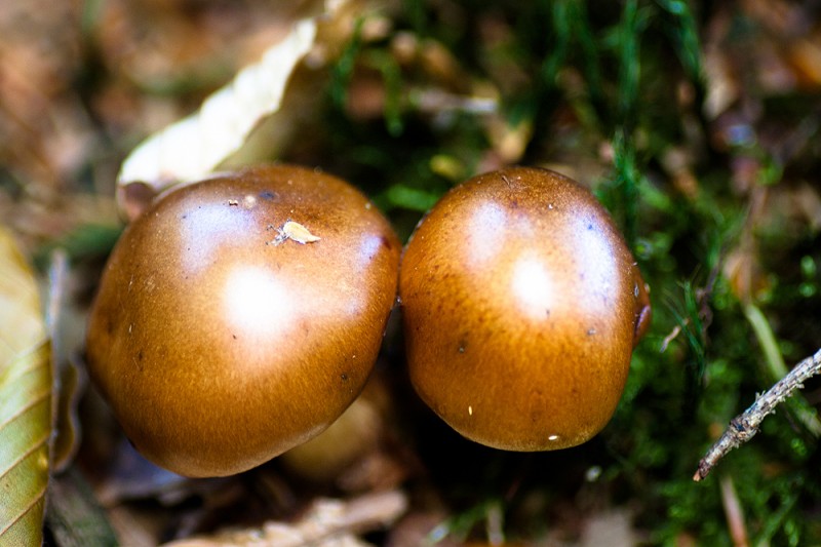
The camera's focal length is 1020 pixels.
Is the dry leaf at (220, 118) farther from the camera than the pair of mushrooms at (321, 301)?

Yep.

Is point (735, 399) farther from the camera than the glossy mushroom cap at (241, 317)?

Yep.

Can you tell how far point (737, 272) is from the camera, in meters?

0.158 meters.

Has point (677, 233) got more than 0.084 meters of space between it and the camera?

Yep.

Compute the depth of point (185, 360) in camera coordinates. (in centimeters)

12.1 centimeters.

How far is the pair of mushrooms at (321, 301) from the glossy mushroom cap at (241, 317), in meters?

0.010 meters.

